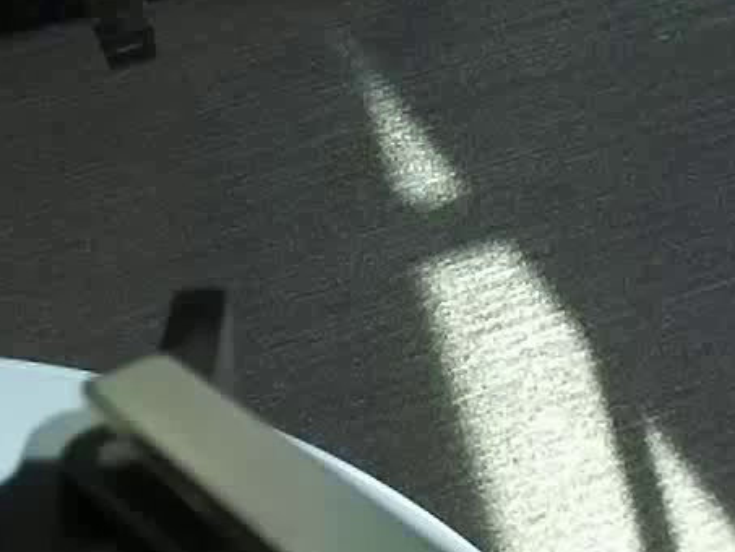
> Give the depth of the point at column 494, row 43 relative to the camera. [meters]
1.31m
> For this image, is the point at column 39, row 302 less than 0.8m away from the camera?
no
> Tell me the distance from the camera to the point at column 18, row 247. [meters]
1.24m
> Please tell me the depth of the point at column 391, row 260 as seen from the camera. [meters]
1.32m
